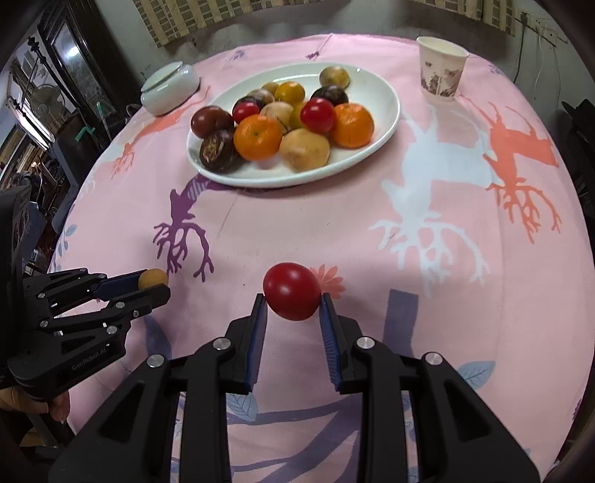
Estimate depth: the red tomato @ (292, 292). Measure in millimeters. Leave out the unit.
112
Estimate depth: the spot at (393, 102). Measure in millimeters. Leave out the unit.
198
Estimate depth: the spot at (409, 66). Measure in millimeters. Leave out the unit.
262
Estimate depth: the spot at (163, 223). Measure in millimeters. Leave out the unit.
236
Estimate depth: the spot at (386, 175). Measure in millimeters. Leave out the unit.
195
